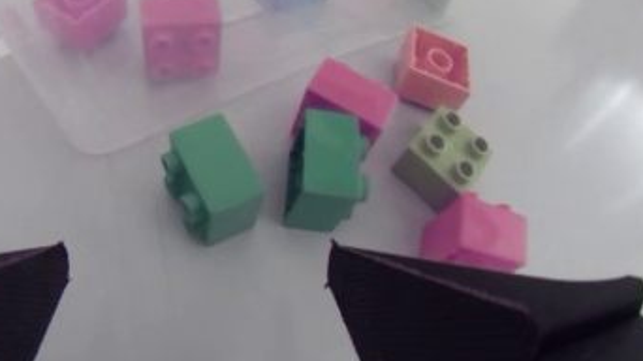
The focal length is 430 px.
measured depth of the orange brick seen at (x=433, y=62) (mm) = 188
further back: the olive brick seen at (x=442, y=153) or the spot at (x=273, y=354) = olive brick seen at (x=442, y=153)
straight-line distance the olive brick seen at (x=442, y=153) to the orange brick seen at (x=433, y=62) (mm) = 47
distance the spot at (x=61, y=160) to the spot at (x=188, y=251) (mm) = 63
the spot at (x=423, y=204) depth value (mm) = 178
Euclidean the spot at (x=423, y=204)–the spot at (x=57, y=232) (mm) = 145
